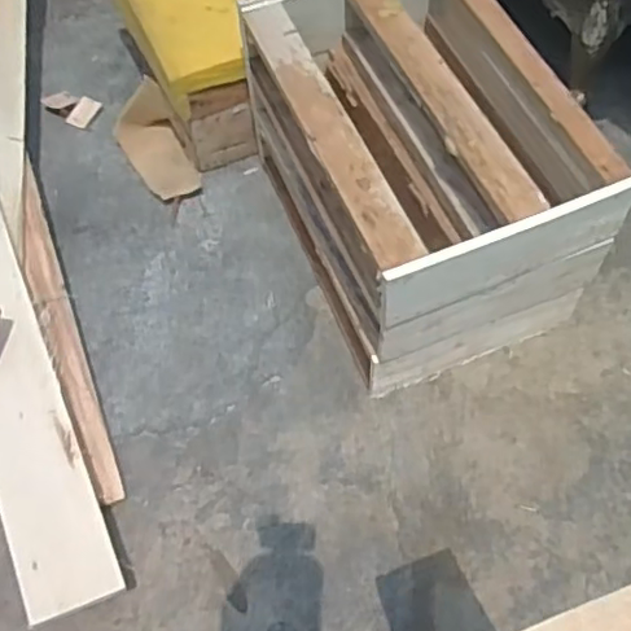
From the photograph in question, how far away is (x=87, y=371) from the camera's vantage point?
151.8 cm

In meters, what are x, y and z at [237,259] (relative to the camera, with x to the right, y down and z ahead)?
(-0.164, -0.121, 1.667)

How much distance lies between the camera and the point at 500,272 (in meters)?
1.239

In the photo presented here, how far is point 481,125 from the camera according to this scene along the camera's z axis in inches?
49.96

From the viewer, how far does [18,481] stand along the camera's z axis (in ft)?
4.353

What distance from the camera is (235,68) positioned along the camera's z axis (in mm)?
1624

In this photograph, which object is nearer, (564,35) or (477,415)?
(477,415)

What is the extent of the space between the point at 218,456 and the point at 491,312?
0.589m

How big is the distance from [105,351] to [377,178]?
694 mm

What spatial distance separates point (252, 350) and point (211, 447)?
21.6 centimetres

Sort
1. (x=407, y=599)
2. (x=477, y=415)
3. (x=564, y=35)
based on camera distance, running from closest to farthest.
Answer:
(x=407, y=599) → (x=477, y=415) → (x=564, y=35)

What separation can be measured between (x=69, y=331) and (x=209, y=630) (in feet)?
2.098

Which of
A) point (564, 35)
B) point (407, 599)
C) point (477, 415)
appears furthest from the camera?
point (564, 35)

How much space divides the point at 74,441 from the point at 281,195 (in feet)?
2.209

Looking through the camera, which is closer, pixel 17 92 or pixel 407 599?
pixel 407 599

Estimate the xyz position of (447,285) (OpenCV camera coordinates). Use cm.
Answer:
(21.9, -4.8, 121.8)

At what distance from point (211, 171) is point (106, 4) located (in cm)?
62.9

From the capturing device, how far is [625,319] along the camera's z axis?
1534mm

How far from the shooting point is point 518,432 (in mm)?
1450

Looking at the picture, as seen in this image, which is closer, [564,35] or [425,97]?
[425,97]

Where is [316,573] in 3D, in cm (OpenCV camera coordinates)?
(0.6, 46.0, 133.9)

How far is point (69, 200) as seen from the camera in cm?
175.2

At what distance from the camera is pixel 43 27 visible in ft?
6.544
